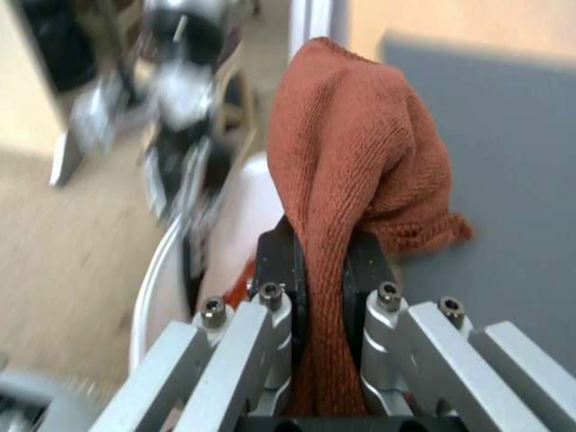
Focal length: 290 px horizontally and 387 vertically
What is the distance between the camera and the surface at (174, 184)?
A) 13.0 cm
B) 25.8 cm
B
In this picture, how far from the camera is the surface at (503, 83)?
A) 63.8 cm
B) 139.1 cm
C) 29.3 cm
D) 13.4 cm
C
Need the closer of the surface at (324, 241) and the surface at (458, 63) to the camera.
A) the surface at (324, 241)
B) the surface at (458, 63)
A
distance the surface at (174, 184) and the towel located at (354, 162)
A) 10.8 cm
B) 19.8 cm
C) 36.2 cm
B
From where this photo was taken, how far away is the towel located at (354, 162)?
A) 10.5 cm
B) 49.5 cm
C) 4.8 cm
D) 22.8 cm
A
